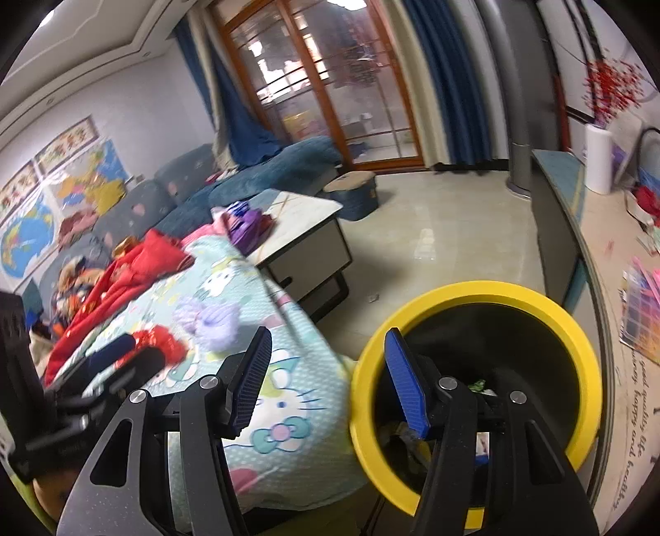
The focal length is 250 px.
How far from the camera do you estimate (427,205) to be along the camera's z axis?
1.475 m

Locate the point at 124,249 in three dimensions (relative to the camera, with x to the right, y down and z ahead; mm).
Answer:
(-865, -92, 817)

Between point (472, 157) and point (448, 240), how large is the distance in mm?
826

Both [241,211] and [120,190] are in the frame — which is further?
[120,190]

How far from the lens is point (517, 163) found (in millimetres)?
1126

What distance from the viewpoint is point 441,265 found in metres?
1.058

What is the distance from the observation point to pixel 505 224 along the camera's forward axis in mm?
1088

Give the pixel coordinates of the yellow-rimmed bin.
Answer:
(578, 355)

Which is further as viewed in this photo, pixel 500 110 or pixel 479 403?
pixel 500 110

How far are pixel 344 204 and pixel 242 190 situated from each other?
0.779 metres

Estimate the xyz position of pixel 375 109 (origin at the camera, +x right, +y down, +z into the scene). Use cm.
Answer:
(42.9, -144.9, 191.2)

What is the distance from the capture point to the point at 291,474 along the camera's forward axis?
0.157 meters

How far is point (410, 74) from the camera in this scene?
1275 millimetres

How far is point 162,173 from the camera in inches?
91.91

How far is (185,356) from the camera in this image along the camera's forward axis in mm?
294

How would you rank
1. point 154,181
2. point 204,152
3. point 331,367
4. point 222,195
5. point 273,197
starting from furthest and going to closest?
point 204,152, point 154,181, point 222,195, point 273,197, point 331,367

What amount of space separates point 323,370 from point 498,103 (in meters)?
1.979

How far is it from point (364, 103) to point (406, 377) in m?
2.427
